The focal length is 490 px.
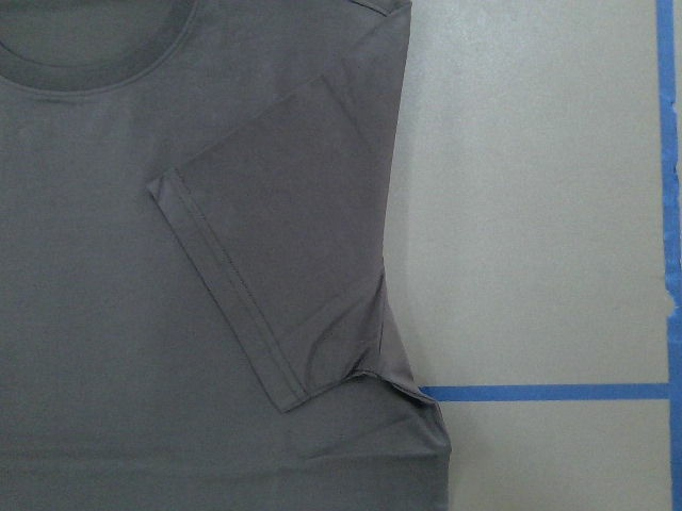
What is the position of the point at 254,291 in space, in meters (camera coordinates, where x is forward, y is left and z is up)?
(0.317, 0.057, -0.024)

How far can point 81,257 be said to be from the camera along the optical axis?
0.33 metres

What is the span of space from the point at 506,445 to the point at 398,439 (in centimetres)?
6.8

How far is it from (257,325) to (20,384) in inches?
6.64

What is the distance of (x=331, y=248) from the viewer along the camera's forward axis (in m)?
0.31

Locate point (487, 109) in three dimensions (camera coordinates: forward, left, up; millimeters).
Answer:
(309, -91, 91)

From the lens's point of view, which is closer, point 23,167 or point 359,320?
point 359,320

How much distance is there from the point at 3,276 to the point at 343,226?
0.23 meters

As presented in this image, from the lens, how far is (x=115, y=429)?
324 mm

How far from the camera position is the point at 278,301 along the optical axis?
12.40 inches

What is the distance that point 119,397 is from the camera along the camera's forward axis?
325 mm

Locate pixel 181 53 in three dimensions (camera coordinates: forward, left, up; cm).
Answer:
(32.6, 10.6, 13.3)

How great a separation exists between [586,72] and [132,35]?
29.4 centimetres

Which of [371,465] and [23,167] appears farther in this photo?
[23,167]

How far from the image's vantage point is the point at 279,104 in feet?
1.05

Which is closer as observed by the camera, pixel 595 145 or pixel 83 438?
pixel 595 145

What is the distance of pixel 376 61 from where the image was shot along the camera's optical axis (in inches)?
12.40

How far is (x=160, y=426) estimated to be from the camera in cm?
32.1

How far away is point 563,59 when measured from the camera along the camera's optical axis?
306 mm

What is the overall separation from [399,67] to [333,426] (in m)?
0.23

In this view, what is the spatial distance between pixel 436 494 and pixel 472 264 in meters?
0.15
